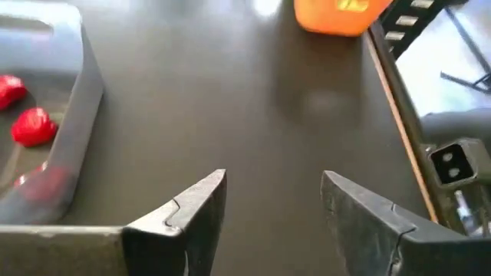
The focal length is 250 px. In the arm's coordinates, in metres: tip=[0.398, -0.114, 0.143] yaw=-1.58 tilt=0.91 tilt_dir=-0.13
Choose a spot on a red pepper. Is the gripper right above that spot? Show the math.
Red pepper: pixel (33, 130)
Spot straight below the gripper: (234, 241)
Error right in the image ≈ -0.196 m
Error up in the image ≈ 0.087 m
Image right, in the arm's axes = (cos(yaw), sin(yaw)) = (cos(-1.58), sin(-1.58)) = (-0.009, -1.000)
Image up, in the arm's axes = (-sin(yaw), cos(yaw)) = (1.000, -0.009)
Move = error right × image right + error up × image up = -0.196 × (-0.009, -1.000) + 0.087 × (1.000, -0.009) = (0.089, 0.195) m
Target = tip + move = (0.398, -0.114) + (0.089, 0.195) = (0.487, 0.081) m
Length of the move = √(0.089² + 0.195²) = 0.214 m
Lined up (within 0.02 m)? 0.214 ≥ 0.02, so no
